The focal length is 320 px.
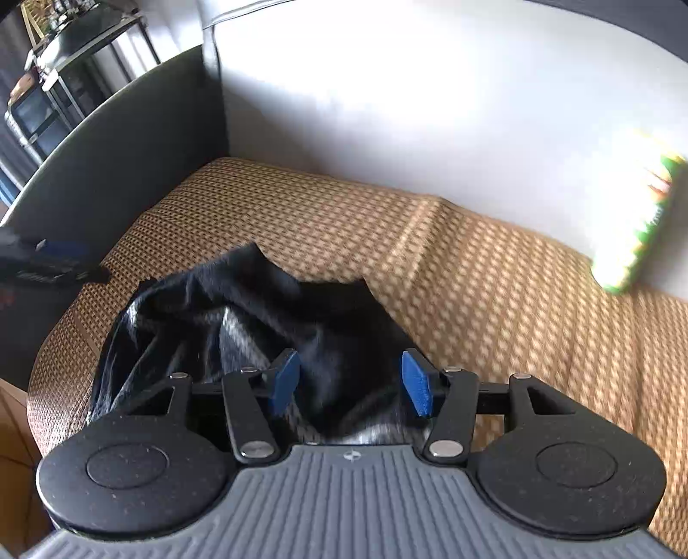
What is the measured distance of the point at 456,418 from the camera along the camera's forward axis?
0.07 m

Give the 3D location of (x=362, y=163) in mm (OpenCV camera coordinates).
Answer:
(29, -195, 481)

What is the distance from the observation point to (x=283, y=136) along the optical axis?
501 mm

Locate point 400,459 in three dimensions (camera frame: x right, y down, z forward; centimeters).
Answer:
(1.1, 3.4, 5.5)

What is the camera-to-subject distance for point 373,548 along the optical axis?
35mm

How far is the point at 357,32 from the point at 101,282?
0.56m

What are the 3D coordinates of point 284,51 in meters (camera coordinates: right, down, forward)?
(-0.091, -0.355, 0.383)

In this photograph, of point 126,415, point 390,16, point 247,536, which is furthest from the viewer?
point 390,16

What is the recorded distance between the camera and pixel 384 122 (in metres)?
0.42

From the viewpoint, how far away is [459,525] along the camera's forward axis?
1.46 inches

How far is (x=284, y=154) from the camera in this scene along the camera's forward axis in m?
0.53

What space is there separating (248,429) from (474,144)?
445mm

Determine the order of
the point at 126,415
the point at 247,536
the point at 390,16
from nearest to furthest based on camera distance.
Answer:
the point at 247,536, the point at 126,415, the point at 390,16

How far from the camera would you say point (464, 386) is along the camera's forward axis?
8.4 cm

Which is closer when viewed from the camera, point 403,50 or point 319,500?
point 319,500

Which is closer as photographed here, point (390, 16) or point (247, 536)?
point (247, 536)

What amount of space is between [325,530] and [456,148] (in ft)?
1.51

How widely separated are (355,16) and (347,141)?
20.2 cm

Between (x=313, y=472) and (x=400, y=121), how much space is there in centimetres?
45.5

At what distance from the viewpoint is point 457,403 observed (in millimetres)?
74

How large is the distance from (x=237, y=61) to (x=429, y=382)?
1.833 ft

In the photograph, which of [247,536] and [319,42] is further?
[319,42]

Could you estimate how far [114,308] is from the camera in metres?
0.39
